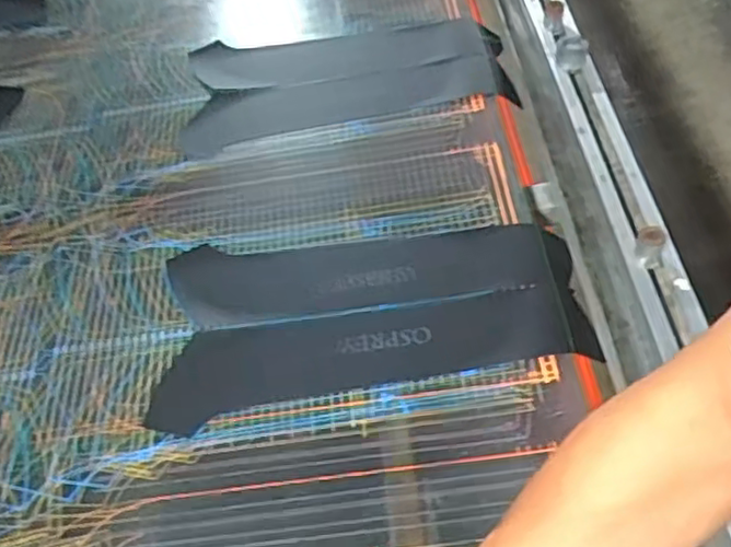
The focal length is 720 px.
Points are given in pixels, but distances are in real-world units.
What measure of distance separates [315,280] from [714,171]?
52.50 inches

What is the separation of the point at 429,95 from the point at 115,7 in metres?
0.676

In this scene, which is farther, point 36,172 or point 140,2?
point 140,2

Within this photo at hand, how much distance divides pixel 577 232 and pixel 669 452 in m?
0.421

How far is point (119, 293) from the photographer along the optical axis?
0.848m

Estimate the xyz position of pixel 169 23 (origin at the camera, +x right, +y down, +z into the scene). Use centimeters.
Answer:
(-33.3, -42.3, 122.4)

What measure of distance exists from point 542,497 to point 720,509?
0.317 feet

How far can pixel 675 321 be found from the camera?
0.702m

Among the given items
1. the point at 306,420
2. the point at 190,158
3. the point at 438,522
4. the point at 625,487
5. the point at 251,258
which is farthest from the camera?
the point at 190,158

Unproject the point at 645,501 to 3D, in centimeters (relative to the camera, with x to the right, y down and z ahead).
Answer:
(15.5, 12.6, 40.1)

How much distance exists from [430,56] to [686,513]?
0.746m

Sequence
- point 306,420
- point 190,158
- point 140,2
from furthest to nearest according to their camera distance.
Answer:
1. point 140,2
2. point 190,158
3. point 306,420

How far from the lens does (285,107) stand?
1.019m

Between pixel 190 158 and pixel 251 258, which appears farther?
pixel 190 158

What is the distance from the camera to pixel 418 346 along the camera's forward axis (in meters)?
0.734

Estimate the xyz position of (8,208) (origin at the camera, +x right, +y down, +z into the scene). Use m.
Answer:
(-0.485, -0.088, 0.983)

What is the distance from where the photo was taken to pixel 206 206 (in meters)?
0.916

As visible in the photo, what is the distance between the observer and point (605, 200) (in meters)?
0.777

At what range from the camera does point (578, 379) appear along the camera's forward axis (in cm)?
68.4

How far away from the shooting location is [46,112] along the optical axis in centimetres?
110.4

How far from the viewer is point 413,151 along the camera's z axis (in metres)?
0.904

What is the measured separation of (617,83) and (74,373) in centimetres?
178.4

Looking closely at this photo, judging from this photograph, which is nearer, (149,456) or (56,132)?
(149,456)
